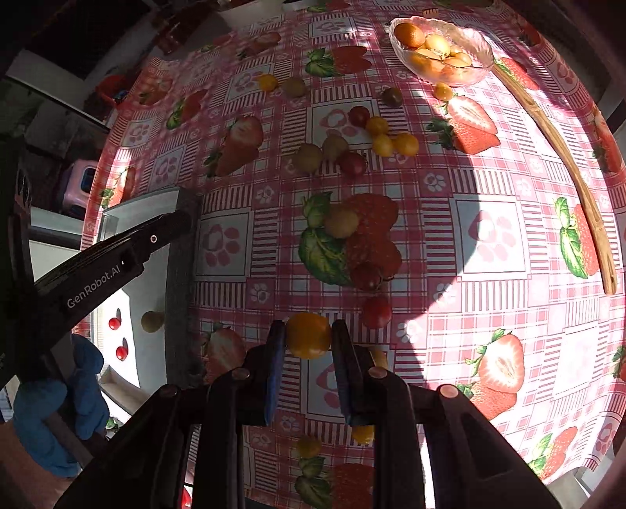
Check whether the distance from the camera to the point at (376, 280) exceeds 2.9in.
Yep
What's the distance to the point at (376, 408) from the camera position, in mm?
Maybe 63mm.
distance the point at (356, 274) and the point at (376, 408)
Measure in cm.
Around 11.7cm, point to point.
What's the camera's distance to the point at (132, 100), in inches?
Its depth is about 12.1in.
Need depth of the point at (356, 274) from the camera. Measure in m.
Roughly 0.173m from the viewpoint.
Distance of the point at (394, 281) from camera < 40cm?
Yep
